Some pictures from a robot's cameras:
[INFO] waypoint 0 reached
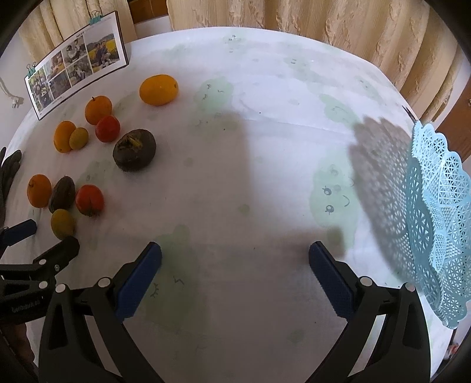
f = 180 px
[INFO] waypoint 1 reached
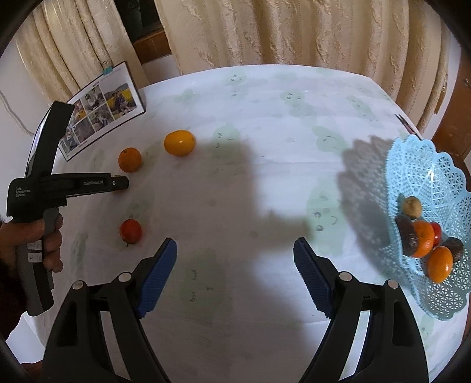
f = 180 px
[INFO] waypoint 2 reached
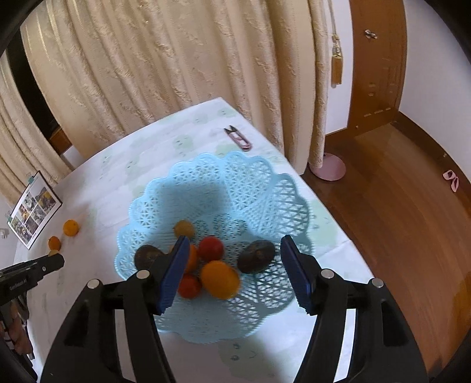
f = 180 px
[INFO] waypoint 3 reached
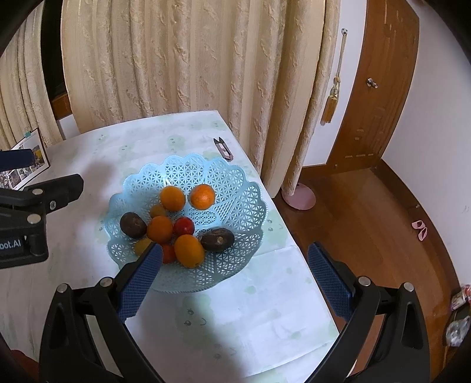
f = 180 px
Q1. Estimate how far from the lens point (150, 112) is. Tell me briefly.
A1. 62.0 centimeters.

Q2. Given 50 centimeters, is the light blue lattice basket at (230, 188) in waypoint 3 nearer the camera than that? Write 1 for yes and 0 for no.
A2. 1

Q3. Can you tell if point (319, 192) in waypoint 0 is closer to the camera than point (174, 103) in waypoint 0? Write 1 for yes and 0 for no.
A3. 1

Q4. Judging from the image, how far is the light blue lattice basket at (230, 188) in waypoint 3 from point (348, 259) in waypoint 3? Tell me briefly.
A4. Just about 111.5 centimeters.

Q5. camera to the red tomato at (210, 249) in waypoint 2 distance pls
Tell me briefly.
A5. The depth is 18.2 centimeters.

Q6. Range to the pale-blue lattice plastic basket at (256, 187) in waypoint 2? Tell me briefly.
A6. I'd estimate 21.8 centimeters.

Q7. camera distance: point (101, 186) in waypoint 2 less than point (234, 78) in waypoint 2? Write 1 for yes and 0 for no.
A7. 1

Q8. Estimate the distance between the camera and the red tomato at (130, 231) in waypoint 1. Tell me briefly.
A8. Its depth is about 17.3 centimeters.

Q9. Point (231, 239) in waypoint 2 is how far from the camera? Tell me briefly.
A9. It's about 20.8 centimeters away.

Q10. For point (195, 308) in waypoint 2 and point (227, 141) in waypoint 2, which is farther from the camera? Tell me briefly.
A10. Point (227, 141) in waypoint 2 is farther.

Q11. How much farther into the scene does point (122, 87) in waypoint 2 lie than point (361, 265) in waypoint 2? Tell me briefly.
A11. by 38.1 centimeters

